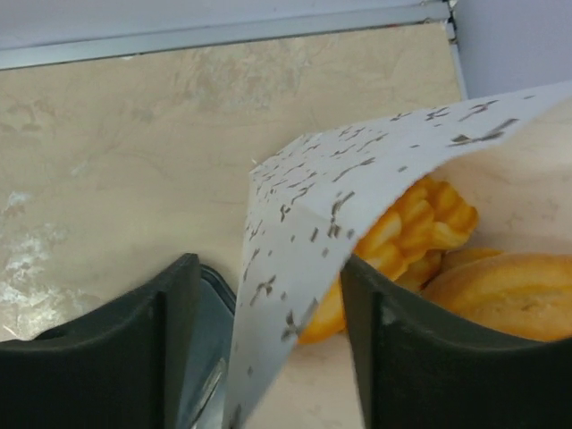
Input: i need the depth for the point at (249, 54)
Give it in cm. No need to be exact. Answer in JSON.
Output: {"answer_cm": 46}
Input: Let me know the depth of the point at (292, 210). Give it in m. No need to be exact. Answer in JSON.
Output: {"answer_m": 0.16}
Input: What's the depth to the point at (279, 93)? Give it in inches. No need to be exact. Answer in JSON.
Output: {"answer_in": 18}
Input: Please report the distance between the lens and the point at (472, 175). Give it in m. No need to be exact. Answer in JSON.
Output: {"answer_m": 0.32}
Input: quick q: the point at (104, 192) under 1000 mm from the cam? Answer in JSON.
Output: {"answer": true}
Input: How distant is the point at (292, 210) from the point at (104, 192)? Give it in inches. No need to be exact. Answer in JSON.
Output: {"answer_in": 13}
